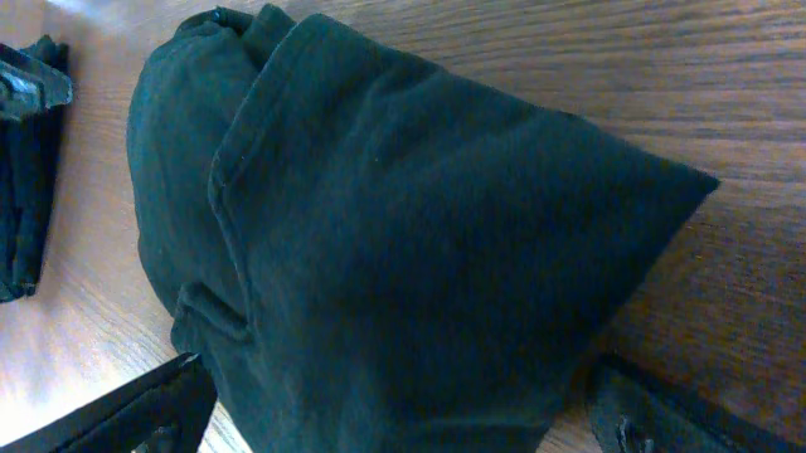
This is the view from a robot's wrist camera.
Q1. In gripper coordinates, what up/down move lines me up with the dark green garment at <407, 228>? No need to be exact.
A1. 3cm up

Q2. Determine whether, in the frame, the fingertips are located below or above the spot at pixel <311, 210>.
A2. below

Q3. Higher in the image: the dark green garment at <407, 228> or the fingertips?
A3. the dark green garment at <407, 228>

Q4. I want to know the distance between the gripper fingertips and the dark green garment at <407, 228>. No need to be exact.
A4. 3cm

